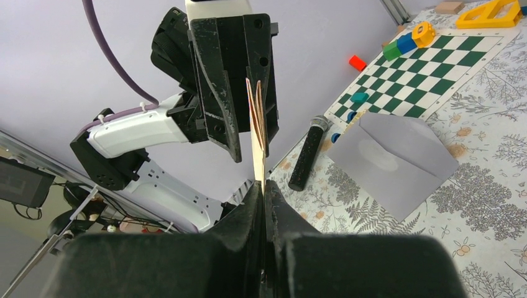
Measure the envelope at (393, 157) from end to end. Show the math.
True span ≈ 16.3 cm
Opposite edges: (362, 188), (427, 125)
Apparent span = √((427 - 362)² + (188 - 125)²) = 91 px
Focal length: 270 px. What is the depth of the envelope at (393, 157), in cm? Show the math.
Distance = focal length × true span / apparent span = 270 × 16.3 / 91 = 48.4 cm
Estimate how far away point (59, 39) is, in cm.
66.9
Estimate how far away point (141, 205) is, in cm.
88.1
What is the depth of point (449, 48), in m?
0.589
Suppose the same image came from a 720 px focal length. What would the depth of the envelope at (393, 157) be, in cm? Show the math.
Distance = focal length × true span / apparent span = 720 × 16.3 / 91 = 129.0 cm
